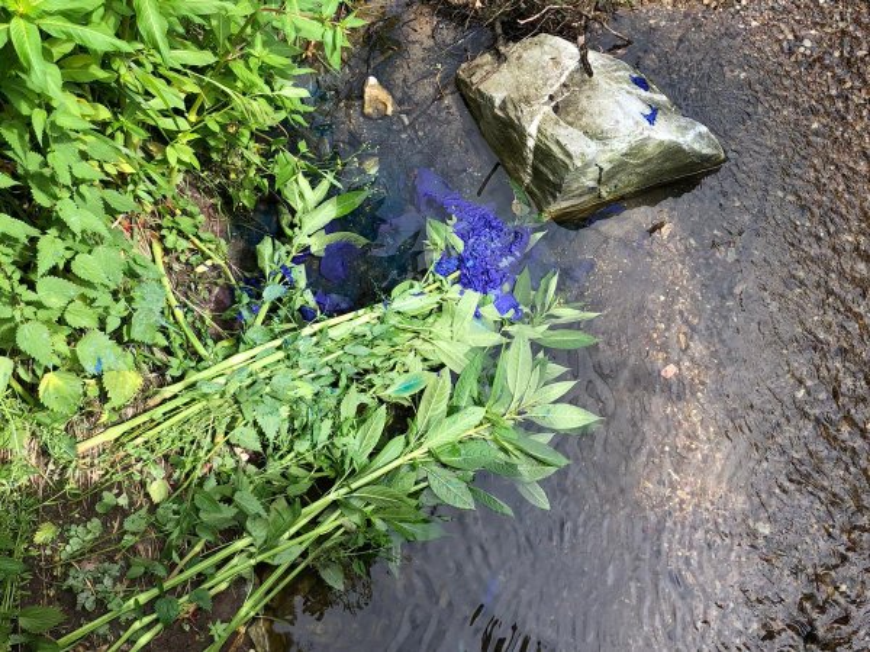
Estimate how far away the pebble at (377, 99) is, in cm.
329.5
